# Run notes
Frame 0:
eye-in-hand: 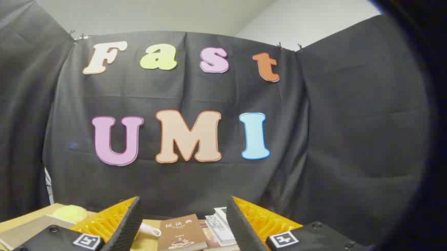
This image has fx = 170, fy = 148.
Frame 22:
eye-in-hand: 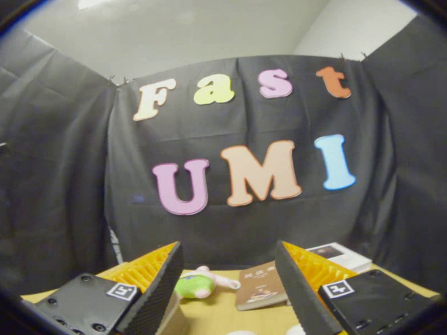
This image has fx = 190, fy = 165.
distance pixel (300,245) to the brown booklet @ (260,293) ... 19 inches
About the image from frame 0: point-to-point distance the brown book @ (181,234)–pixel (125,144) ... 24 inches
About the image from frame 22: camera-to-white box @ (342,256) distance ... 18 inches
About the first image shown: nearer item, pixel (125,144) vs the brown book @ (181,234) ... the brown book @ (181,234)
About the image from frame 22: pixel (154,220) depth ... 36 inches
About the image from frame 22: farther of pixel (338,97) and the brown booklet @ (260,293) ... pixel (338,97)
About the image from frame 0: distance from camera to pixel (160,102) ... 35 inches
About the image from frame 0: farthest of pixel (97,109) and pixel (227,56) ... pixel (227,56)
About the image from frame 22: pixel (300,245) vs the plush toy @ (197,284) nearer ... the plush toy @ (197,284)
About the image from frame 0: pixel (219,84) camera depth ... 40 inches
